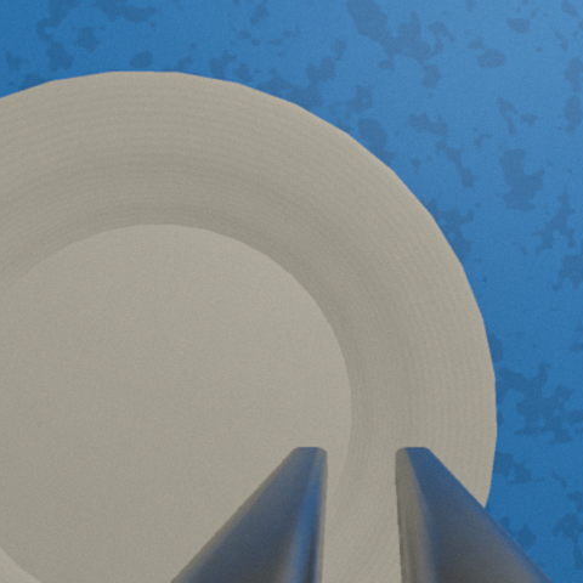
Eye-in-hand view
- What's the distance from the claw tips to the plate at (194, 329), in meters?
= 0.129
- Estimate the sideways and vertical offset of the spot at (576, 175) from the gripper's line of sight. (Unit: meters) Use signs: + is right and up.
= [0.084, 0.008]
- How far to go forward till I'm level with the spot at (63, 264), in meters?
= 0.115
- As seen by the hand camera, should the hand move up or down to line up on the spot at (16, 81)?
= up
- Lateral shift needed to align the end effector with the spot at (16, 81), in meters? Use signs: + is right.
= -0.121
